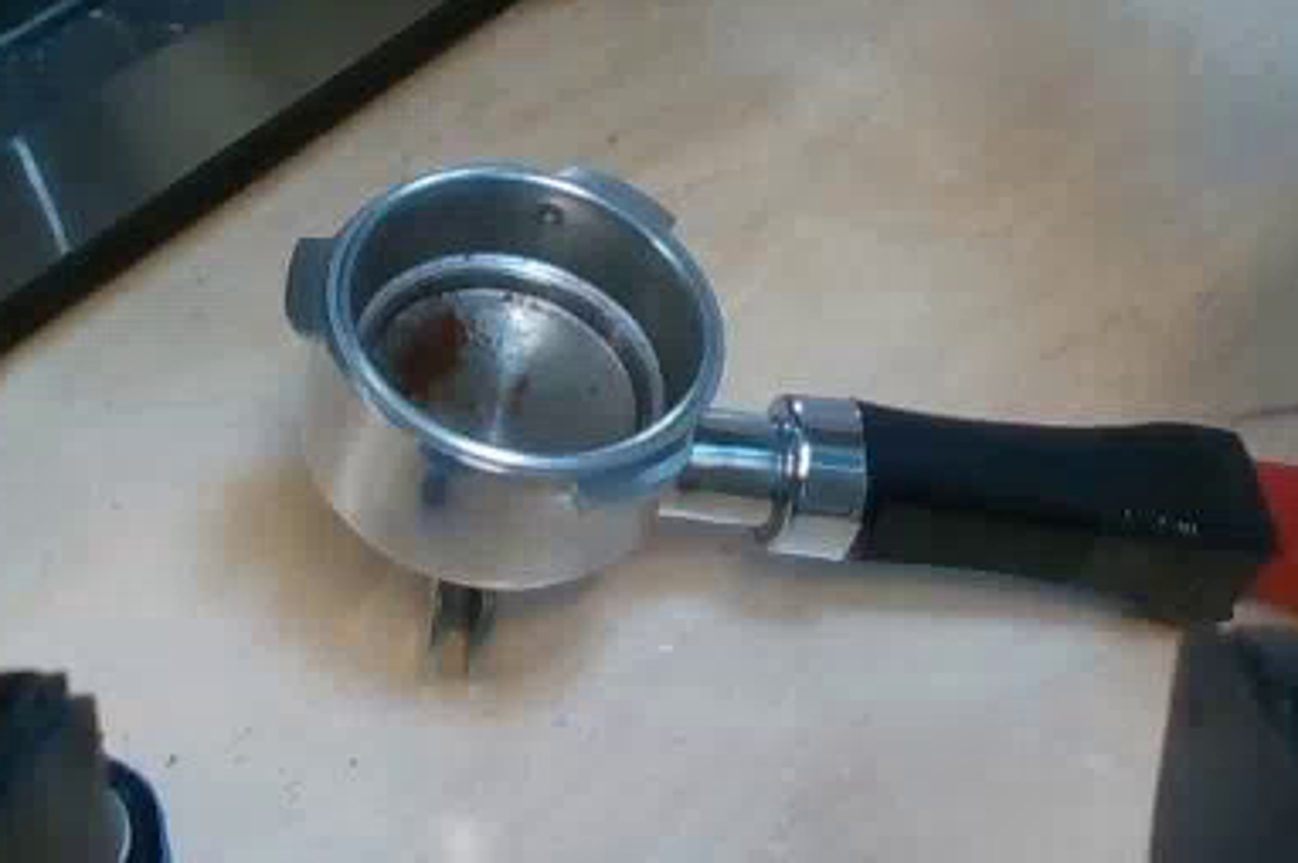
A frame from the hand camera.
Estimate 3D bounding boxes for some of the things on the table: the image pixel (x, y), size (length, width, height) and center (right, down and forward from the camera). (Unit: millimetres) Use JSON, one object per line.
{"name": "metal portafilter", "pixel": [514, 372], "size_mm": [153, 58, 69], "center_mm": [22, 6, 324]}

